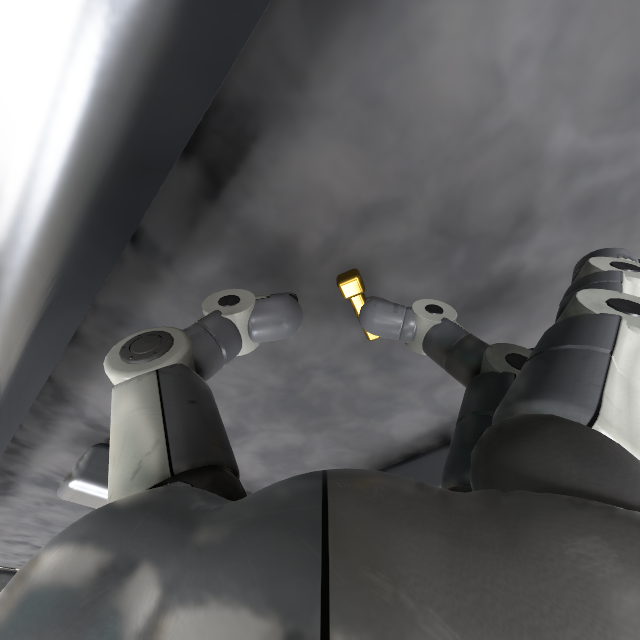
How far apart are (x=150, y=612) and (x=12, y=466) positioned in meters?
0.495

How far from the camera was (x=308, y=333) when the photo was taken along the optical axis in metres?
0.191

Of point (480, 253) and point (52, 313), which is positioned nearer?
point (52, 313)

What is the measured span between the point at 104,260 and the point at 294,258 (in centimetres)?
9.6

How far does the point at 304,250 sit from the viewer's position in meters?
0.154

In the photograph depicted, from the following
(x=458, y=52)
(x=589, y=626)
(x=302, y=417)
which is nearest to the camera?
(x=589, y=626)

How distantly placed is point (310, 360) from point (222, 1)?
18.2cm

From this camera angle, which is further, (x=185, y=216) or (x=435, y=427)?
(x=435, y=427)

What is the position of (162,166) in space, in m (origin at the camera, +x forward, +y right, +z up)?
(0.109, -0.066, 0.064)

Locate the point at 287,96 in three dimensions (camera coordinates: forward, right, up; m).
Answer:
(0.114, -0.014, 0.098)

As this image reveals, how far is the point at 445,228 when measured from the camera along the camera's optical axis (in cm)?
14.6

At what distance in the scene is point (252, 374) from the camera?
0.715 ft

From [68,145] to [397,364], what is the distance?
207mm

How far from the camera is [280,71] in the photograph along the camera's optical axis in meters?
0.109

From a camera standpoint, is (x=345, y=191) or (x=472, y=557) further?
(x=345, y=191)

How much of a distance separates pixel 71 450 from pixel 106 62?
0.395 meters

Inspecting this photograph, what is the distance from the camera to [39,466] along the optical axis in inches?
12.68

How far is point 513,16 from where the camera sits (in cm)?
9.9

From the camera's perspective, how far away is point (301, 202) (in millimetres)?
139

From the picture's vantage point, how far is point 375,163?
128 mm

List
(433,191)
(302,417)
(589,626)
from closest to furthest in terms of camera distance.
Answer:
(589,626) → (433,191) → (302,417)

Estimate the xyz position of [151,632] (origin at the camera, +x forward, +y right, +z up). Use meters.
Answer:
(0.025, -0.016, -0.030)

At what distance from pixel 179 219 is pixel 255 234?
0.042 m
